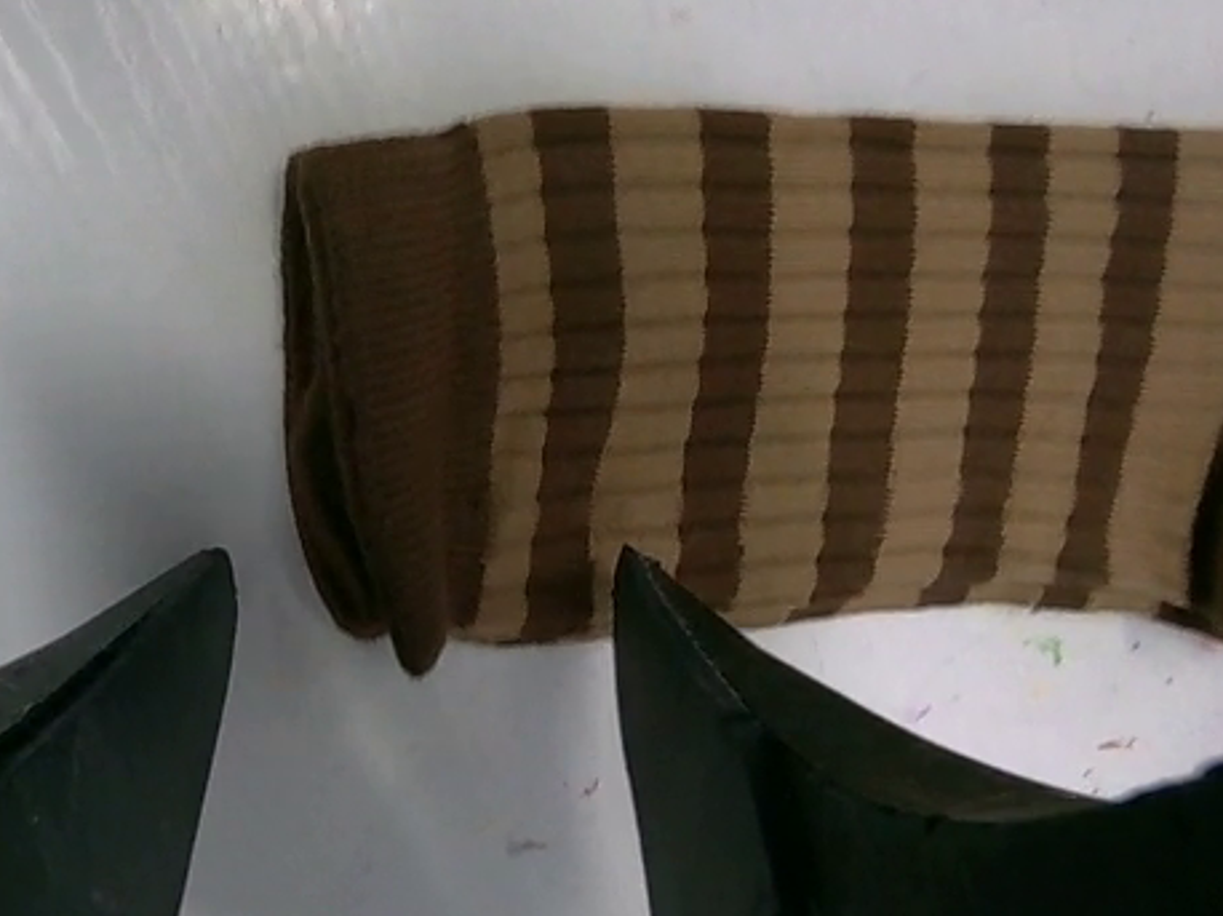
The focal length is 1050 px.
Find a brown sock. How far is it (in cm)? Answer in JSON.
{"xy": [842, 364], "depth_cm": 16.6}
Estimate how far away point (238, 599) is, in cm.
15.4
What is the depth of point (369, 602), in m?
0.146
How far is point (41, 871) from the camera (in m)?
0.083
